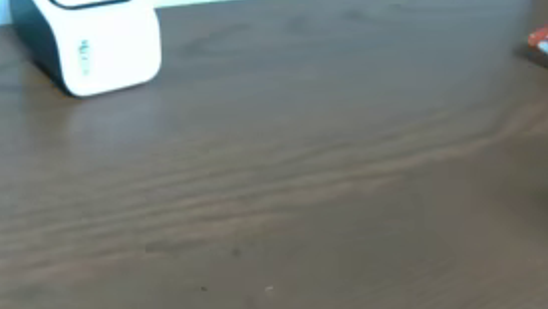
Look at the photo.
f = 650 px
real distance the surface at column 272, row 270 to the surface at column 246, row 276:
1.8 cm
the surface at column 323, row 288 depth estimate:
38.0 cm
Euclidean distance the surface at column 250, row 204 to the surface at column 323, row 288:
8.8 cm
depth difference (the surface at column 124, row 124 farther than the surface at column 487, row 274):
8.9 cm
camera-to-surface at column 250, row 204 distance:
43.9 cm
